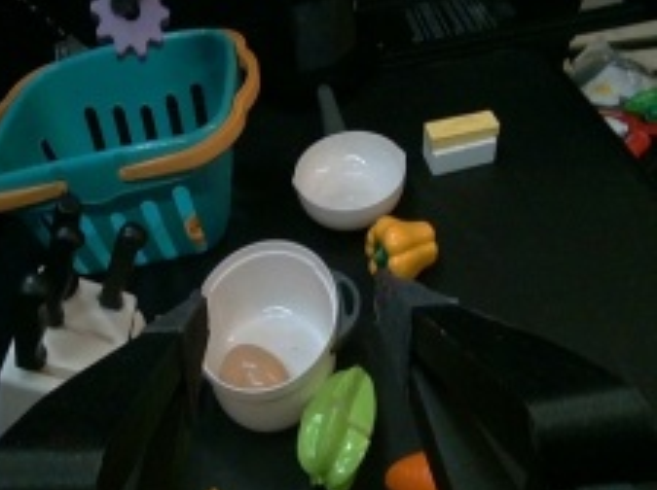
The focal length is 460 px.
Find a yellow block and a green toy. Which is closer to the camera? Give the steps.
Yellow block: at (456, 138), depth ≈ 49.6 cm
Green toy: at (334, 424), depth ≈ 31.4 cm
Compare the depths: 31.4 < 49.6
Answer: green toy
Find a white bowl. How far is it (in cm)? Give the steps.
Position in the image: (351, 179)
Edges: (304, 212), (371, 131)
Size in the image = √((371 - 304)² + (212 - 131)²) = 105 px
Actual size ≈ 11.6 cm
Distance = focal length · actual size / size in the image = 460 · 11.6 / 105 = 50.8 cm
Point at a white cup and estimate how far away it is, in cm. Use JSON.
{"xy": [270, 325], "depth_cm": 41.4}
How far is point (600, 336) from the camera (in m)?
0.37
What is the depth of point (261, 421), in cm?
34.1
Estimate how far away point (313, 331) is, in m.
0.40
